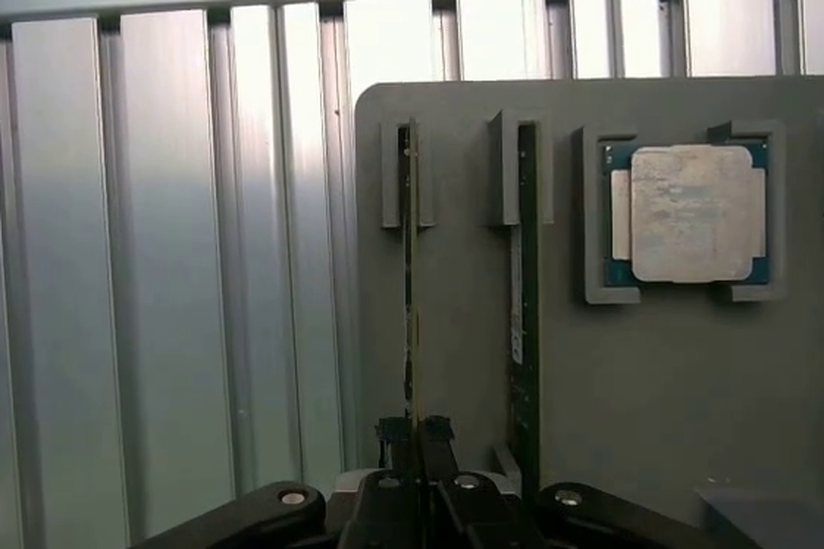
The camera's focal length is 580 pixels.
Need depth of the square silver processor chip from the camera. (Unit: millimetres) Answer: 180 mm.
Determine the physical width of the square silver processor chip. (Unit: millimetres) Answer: 41 mm.
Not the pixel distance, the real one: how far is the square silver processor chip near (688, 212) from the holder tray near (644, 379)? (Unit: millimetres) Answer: 59 mm.
